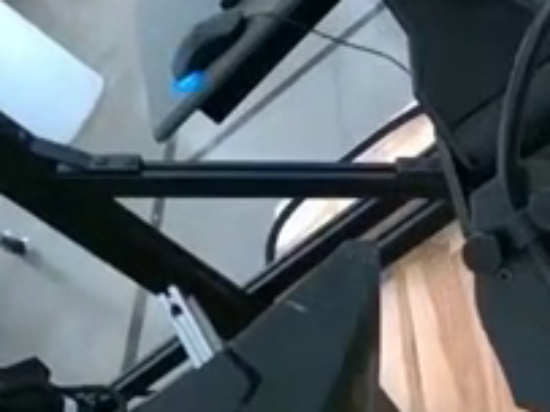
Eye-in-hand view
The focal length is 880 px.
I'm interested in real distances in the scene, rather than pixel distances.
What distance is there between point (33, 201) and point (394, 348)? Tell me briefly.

27.8 centimeters or so.

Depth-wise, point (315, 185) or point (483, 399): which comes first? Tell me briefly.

Point (483, 399) is closer to the camera.

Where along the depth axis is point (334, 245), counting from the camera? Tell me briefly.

Looks like 75.4 centimeters.

